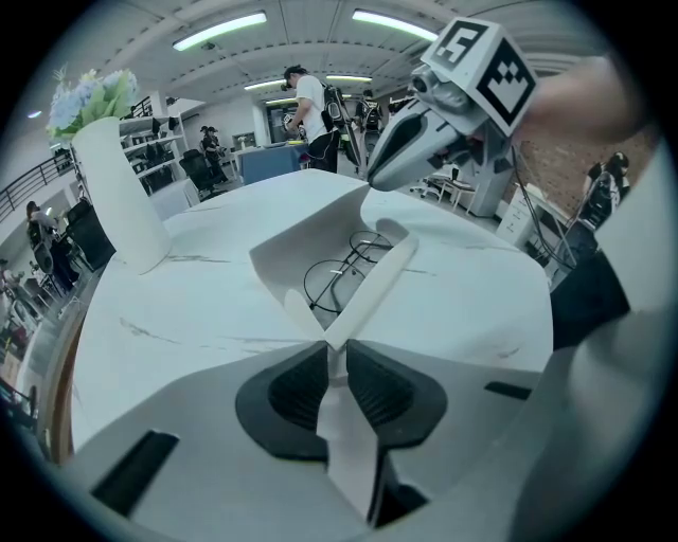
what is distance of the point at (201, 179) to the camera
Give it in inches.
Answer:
88.4 in
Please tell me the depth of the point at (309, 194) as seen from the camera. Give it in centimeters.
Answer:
34.1 cm
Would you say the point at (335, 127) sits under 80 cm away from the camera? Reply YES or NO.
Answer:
NO
